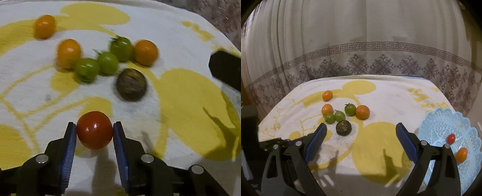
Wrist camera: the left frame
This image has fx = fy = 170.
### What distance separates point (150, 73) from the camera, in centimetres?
23.5 centimetres

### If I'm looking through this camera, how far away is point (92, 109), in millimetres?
175 millimetres

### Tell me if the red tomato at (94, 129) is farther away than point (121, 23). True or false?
False

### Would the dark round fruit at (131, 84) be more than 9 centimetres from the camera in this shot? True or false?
True

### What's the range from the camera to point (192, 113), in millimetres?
202 millimetres

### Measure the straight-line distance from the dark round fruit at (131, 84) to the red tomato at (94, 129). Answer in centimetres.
8.3 centimetres

